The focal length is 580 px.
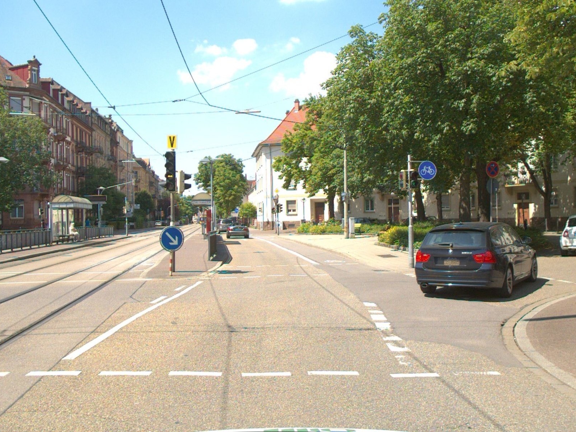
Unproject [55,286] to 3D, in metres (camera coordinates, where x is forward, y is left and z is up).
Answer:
(13.97, 5.62, -1.61)

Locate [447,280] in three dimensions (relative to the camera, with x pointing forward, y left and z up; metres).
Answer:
(10.85, -2.96, -1.15)

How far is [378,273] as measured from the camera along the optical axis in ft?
56.3

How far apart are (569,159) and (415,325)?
4743 centimetres

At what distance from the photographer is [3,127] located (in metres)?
46.2

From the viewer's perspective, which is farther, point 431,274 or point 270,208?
point 270,208

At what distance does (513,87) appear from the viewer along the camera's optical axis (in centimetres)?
2194

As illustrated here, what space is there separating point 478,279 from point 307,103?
183 feet

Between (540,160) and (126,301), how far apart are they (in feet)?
134

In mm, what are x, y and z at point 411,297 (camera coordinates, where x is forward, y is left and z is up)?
(11584, -2451, -1534)

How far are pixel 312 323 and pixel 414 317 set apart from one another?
5.66 feet

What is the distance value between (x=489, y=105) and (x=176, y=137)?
12172mm

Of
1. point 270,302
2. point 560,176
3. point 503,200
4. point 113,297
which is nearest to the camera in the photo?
point 270,302

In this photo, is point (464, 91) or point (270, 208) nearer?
point (464, 91)

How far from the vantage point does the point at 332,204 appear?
6592 cm

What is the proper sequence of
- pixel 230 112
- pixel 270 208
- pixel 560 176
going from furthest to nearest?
pixel 270 208 > pixel 560 176 > pixel 230 112

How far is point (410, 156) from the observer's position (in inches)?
932

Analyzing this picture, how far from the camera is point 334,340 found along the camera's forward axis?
24.5 feet

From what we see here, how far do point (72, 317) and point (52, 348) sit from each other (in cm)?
230

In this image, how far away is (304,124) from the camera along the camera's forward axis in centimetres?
6471

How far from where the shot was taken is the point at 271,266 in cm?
1977

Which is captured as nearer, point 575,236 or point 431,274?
point 431,274

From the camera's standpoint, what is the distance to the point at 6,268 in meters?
20.0
